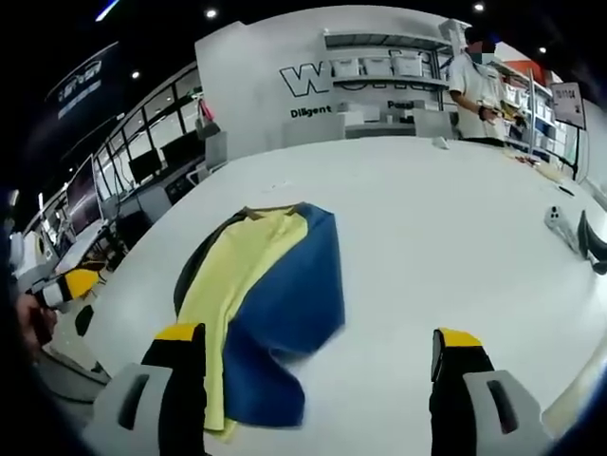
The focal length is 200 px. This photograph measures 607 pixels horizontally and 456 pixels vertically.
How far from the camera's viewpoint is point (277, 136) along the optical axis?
247.5 cm

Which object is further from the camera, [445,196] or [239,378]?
[445,196]

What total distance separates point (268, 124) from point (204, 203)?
2.289 meters

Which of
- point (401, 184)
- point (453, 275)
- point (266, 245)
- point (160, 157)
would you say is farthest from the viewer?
point (160, 157)

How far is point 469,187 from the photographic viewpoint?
39.5 centimetres

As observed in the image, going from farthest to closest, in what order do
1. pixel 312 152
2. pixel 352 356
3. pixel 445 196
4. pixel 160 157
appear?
pixel 160 157, pixel 312 152, pixel 445 196, pixel 352 356

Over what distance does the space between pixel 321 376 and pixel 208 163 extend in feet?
7.931

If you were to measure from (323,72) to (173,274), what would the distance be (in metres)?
2.744

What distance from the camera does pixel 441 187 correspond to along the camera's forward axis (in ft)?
1.348

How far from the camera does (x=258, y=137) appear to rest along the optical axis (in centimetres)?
246.3

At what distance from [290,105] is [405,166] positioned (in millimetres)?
2338

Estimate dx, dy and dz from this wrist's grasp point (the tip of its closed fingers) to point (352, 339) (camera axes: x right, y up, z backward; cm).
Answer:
(2.8, -5.0, -5.7)

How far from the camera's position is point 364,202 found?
15.87 inches

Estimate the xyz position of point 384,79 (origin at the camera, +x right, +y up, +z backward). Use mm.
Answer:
(720, 1618, -1490)

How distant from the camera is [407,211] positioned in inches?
13.85

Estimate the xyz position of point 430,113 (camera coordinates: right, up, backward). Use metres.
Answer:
(1.197, 1.277, -1.527)

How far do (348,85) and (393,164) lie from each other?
224.8 centimetres

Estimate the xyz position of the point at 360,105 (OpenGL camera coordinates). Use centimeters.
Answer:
(54.1, 152.6, -192.9)

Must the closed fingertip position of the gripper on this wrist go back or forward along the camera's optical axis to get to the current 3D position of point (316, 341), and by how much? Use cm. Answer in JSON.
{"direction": "forward", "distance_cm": 5.9}

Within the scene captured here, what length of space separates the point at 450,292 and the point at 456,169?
0.498m

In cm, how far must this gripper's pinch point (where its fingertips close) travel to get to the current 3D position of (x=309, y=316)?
8.9

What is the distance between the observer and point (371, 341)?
17.8cm

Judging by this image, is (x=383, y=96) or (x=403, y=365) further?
(x=383, y=96)

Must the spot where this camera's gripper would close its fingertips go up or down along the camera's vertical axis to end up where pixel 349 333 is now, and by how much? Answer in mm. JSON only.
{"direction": "down", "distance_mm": 46}

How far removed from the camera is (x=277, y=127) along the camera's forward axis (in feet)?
7.883

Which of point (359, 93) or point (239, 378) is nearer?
point (239, 378)

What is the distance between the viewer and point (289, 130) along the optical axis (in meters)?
1.275
